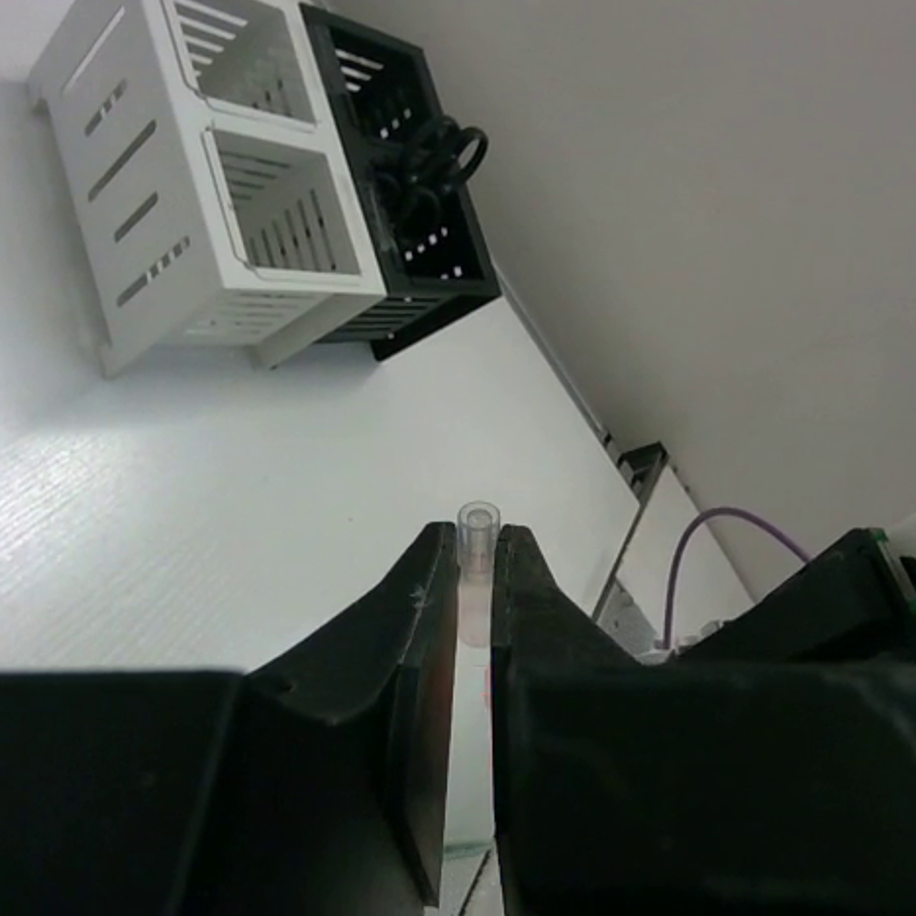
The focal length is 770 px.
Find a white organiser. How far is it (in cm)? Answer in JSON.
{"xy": [179, 91], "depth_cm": 36.3}
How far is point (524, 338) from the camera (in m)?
0.76
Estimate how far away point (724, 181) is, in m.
0.68
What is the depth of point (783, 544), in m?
0.90
